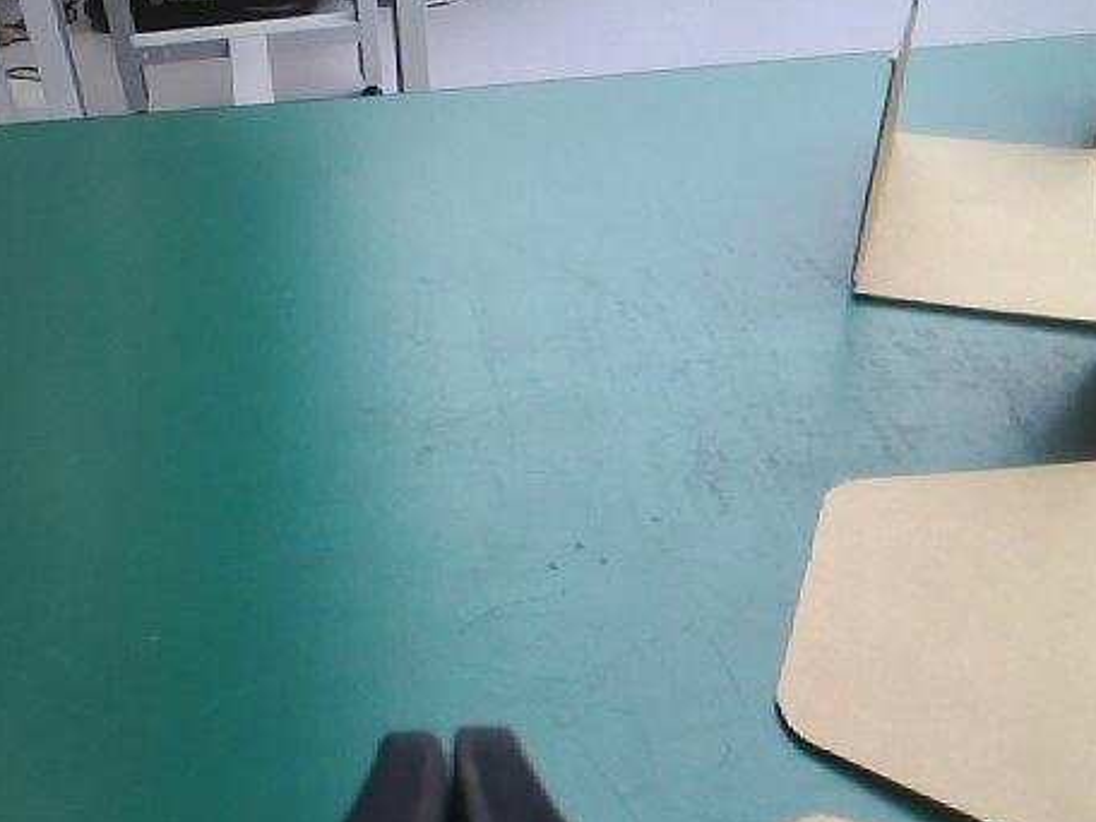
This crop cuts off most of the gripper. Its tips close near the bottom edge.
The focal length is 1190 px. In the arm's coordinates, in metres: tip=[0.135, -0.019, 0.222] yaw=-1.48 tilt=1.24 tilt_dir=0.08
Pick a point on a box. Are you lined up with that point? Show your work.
Box: at (1027, 638)
Where the gripper would land if lowered vertically: below the image
Offset right in the image ~ 0.176 m
Offset up in the image ~ 0.172 m
Image right, in the arm's axes = (cos(yaw), sin(yaw)) = (cos(-1.48), sin(-1.48)) = (0.091, -0.996)
Image up, in the arm's axes = (-sin(yaw), cos(yaw)) = (0.996, 0.091)
Move = offset right * image right + offset up * image up = 0.176 * (0.091, -0.996) + 0.172 * (0.996, 0.091) = (0.187, -0.160) m
Target = tip + move = (0.135, -0.019) + (0.187, -0.160) = (0.322, -0.179) m
Length of the move = sqrt(0.187**2 + (-0.160)**2) = 0.246 m
Lined up (within 0.02 m)? 0.246 >= 0.02, so no
